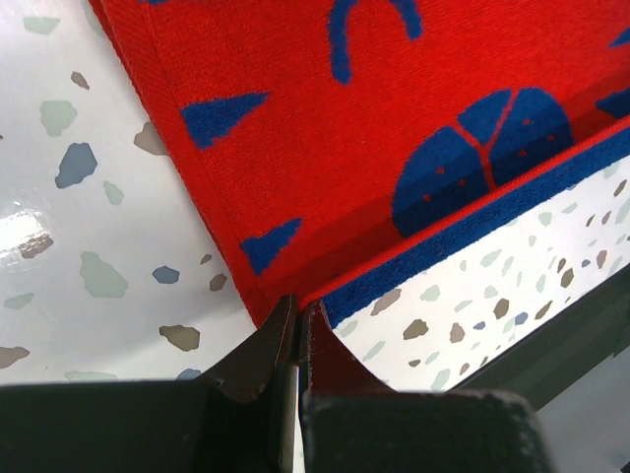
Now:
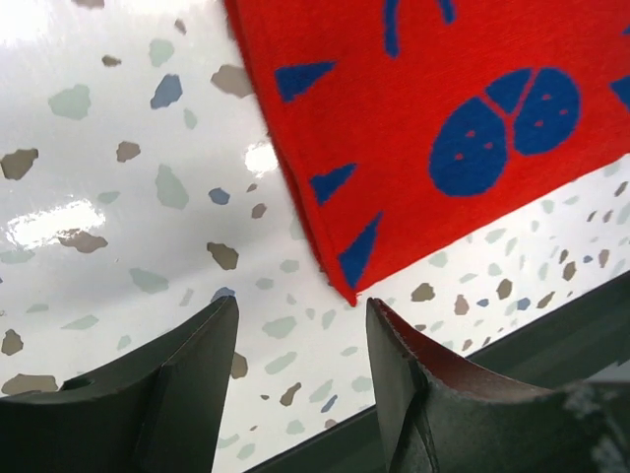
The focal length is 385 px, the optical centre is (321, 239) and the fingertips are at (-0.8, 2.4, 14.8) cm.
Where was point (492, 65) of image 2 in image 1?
[466, 88]
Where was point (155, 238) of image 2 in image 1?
[91, 335]
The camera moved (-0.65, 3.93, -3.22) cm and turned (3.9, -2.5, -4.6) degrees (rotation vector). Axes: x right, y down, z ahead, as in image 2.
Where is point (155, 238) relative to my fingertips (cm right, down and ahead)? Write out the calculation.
In image 1: (91, 335)
Lens distortion: small
With the camera's turn undone = (91, 335) rotated by (-3.9, 2.5, 4.6) degrees = (102, 342)
Disparity in y = 342 - 238 = 104 px
Pixels from centre = 342 - 239 = 103 px
Depth = (focal length · move down - pixels from centre · move ahead) / disparity = (385 · 3.93 - 103 · (-3.22)) / 104 = (1513.05 - (-331.66)) / 104 = 1844.71 / 104 = 17.7 cm
Right of the camera = (x - centre x) · depth / focal length = (155 - 321) · 17.7 / 385 = -7.6 cm
Down from the camera = (y - centre y) · depth / focal length = (238 - 239) · 17.7 / 385 = 0.0 cm
Offset = (right, down, depth) - fingertips = (-7.6, 0.0, 17.7) - (-0.8, 2.4, 14.8) = (-6.8, -2.4, 2.9) cm
Is that point where the fingertips would close? no
